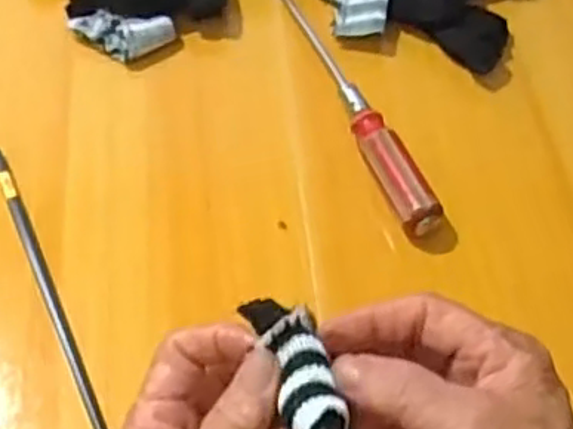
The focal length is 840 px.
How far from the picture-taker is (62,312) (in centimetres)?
43.8

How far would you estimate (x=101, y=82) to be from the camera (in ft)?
1.74

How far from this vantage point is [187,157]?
0.49 m

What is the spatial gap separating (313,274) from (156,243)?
0.09 meters

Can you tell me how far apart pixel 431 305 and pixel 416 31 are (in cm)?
27.6

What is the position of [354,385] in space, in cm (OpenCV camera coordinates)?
(2.6, 6.5, 32.2)

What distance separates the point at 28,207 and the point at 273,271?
0.14 m

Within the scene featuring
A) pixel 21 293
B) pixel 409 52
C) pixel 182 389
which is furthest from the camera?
pixel 409 52

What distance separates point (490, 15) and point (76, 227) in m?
0.31

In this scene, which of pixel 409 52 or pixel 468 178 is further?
pixel 409 52

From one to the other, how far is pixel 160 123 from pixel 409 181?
0.507ft

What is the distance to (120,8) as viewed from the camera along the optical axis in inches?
21.25

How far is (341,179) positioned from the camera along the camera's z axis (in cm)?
48.5

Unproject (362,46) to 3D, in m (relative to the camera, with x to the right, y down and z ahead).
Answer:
(0.050, -0.111, 0.549)

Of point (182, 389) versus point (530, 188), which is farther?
point (530, 188)

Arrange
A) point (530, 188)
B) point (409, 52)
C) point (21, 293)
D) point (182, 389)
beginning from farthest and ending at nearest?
point (409, 52) → point (530, 188) → point (21, 293) → point (182, 389)

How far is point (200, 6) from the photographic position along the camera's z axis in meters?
0.54

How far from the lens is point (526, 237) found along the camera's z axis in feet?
1.54

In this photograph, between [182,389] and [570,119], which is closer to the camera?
[182,389]

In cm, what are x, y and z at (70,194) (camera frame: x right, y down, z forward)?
(-12.1, -1.1, 47.6)

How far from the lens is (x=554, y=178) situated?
490 millimetres

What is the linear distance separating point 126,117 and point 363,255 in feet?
0.55

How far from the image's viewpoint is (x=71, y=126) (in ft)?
1.66
